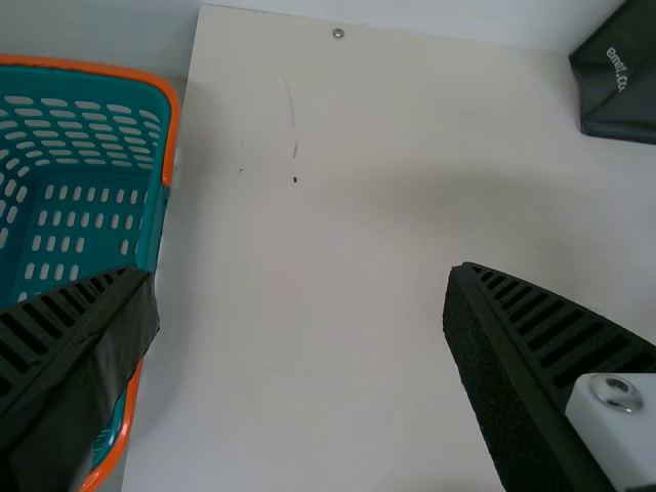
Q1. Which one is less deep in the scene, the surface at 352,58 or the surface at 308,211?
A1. The surface at 308,211.

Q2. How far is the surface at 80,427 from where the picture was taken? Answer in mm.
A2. 75 millimeters.

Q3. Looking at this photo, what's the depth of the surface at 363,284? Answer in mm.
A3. 407 millimeters.

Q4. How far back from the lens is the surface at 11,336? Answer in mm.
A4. 78 millimeters.

